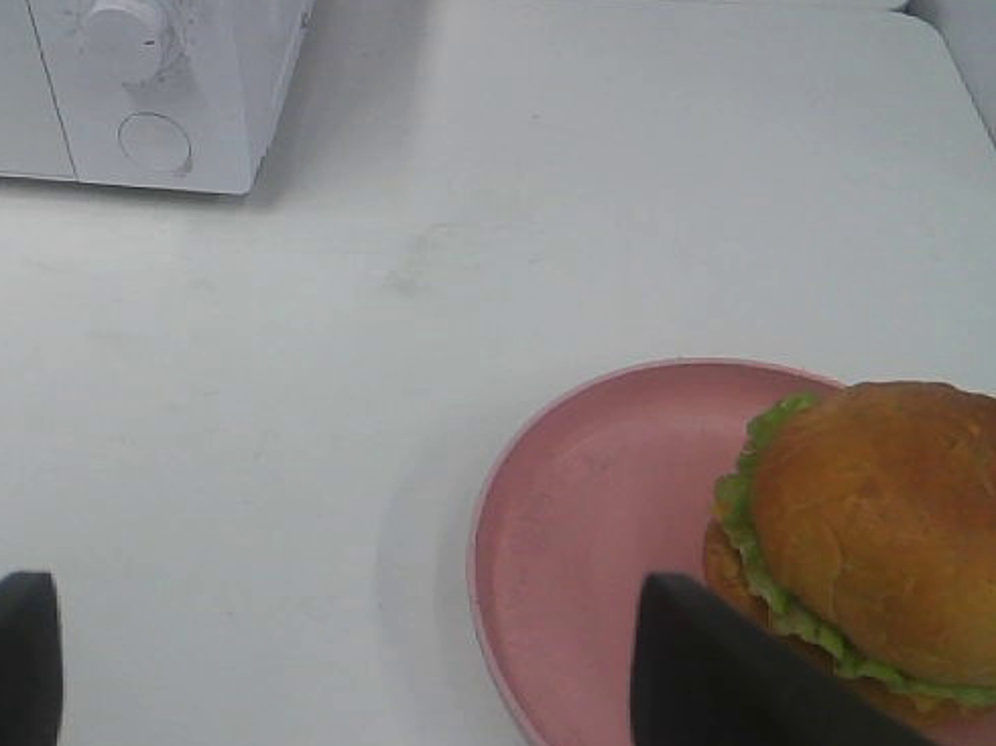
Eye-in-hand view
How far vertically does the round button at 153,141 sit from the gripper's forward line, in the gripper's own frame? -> 0.002 metres up.
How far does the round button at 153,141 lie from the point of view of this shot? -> 0.506 metres.
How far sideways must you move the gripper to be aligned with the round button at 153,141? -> 0.090 metres left.
